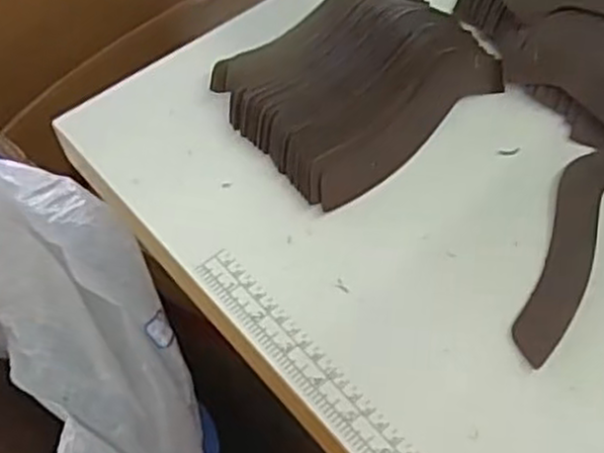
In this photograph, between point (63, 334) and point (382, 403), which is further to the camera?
point (63, 334)

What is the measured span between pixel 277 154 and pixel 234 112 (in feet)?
0.151

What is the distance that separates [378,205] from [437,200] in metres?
0.037

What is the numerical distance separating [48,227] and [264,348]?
24.8 cm

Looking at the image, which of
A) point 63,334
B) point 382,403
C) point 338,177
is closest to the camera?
point 382,403

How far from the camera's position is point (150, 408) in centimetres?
53.4

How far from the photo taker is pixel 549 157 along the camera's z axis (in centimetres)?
46.4

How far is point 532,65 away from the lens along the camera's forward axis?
1.612 feet

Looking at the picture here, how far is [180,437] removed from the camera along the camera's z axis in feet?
1.764

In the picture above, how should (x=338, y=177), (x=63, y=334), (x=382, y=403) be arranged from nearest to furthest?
(x=382, y=403)
(x=338, y=177)
(x=63, y=334)

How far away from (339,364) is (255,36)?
25.5 centimetres

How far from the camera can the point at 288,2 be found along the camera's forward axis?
546 millimetres

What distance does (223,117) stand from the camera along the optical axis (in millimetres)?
496

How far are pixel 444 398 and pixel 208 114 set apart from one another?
24.4 centimetres

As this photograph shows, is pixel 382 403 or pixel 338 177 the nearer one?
pixel 382 403

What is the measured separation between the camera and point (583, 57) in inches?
19.06

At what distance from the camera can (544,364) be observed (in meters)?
0.387

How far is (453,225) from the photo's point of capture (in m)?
0.441

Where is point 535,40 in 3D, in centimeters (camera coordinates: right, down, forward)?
(15.9, -12.7, 49.6)

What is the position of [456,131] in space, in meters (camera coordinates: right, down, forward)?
(0.102, -0.063, 0.480)

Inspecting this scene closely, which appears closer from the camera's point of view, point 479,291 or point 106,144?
point 479,291

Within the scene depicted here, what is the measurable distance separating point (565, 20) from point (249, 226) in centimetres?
26.0

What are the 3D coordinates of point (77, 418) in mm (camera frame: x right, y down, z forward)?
(-155, 133, 520)
